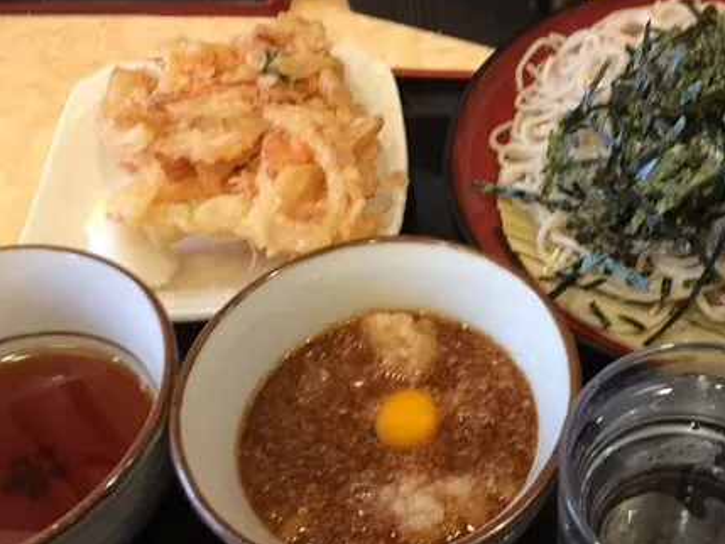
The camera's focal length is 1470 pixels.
Depth reading at the white ceramic plate at 196,261?
21.6 inches
Depth reading at the shredded nori topping?
20.7 inches
Depth reading at the glass of water at 702,514?
17.8 inches
